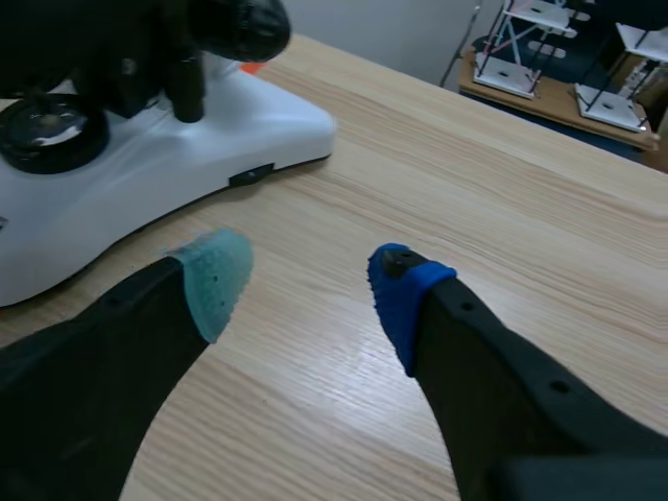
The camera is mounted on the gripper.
the matching black knob @ <245, 25> distance from lens ... 26.7 cm
the surface at <558, 184> depth estimate ... 43.2 cm
distance from camera to the surface at <260, 311> ... 29.5 cm
